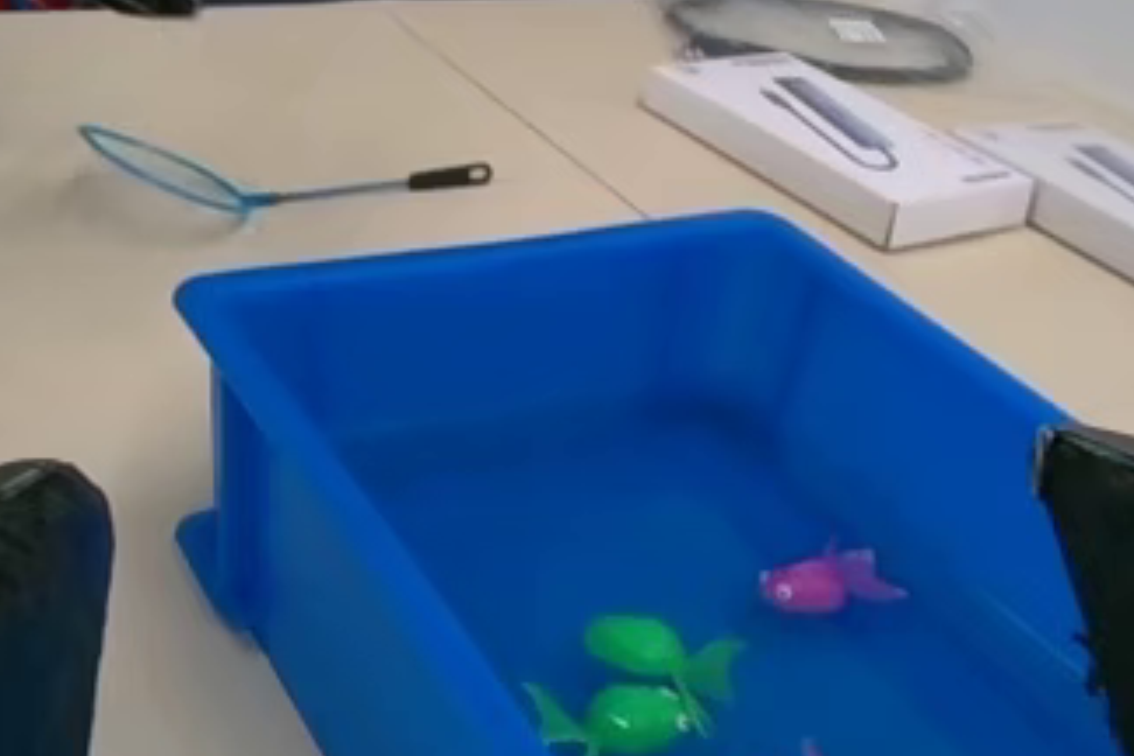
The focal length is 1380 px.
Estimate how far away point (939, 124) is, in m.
0.787
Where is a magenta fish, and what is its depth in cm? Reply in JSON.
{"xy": [831, 579], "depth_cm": 35.9}
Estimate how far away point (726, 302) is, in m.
0.417
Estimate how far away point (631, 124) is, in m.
0.723
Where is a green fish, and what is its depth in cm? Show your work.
Location: (628, 645)
Edge pixels: (617, 617), (729, 690)
Span in the image = sqrt((729 - 617)^2 + (690 - 617)^2) = 134 px
Real span ≈ 3.3 cm
Depth = focal length * real span / span in the image = 1380 * 3.3 / 134 = 34.0 cm
